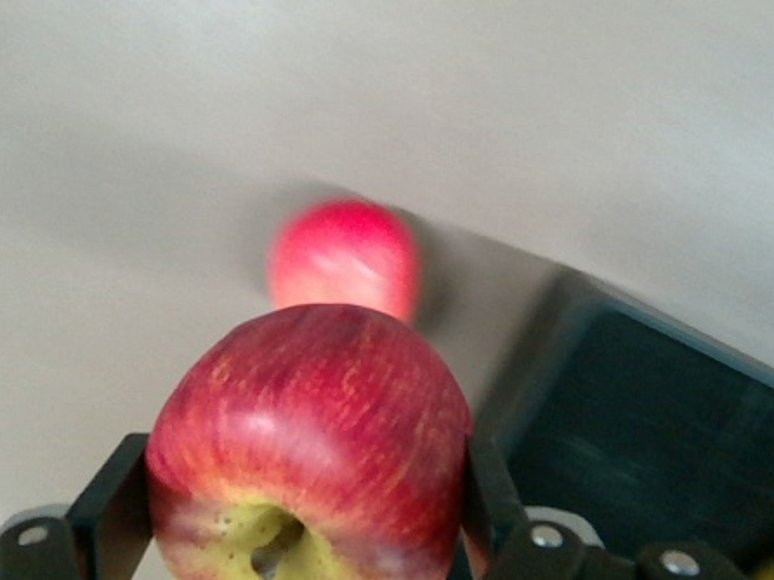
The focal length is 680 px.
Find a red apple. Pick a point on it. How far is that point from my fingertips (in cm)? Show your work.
Where the fingertips would meet: at (308, 484), depth ≈ 16.4 cm
Red apple: at (308, 459), depth ≈ 12.1 cm
Ahead = object depth - fingertip depth = 12.1 - 16.4 = -4.3 cm
Right of the fingertips ≈ 0.3 cm
Down from the fingertips ≈ -2.1 cm
Straight-line distance = √(ahead² + right² + down²) = √((-4.3)² + 0.3² + (-2.1)²) = 4.8 cm
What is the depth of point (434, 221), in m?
0.376
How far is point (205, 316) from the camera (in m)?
0.407
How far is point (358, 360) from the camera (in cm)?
13.2
